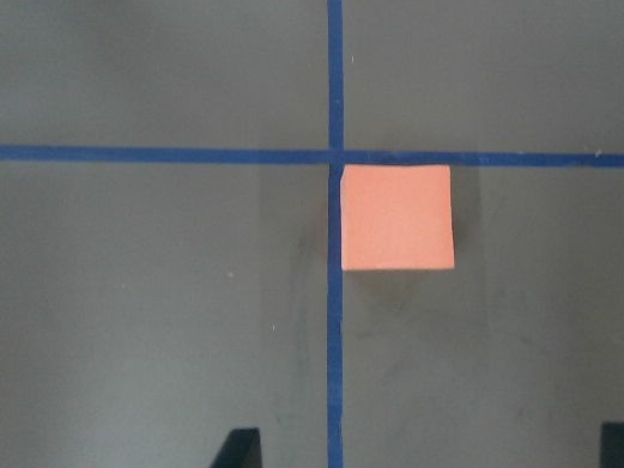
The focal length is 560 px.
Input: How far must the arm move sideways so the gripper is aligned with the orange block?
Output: 0.8 centimeters to the left, approximately.
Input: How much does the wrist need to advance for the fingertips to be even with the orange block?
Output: It's 17.3 centimeters.
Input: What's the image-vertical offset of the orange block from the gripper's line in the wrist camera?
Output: Just 5.9 centimeters up.
